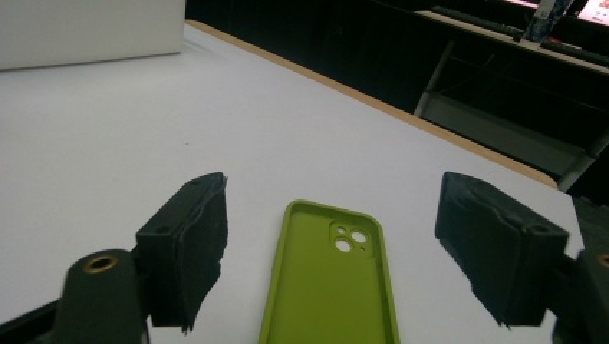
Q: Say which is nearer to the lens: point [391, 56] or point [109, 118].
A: point [109, 118]
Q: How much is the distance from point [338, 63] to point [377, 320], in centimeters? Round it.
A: 167 cm
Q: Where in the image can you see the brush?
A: not found
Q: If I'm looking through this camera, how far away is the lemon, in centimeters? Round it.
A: lemon not found
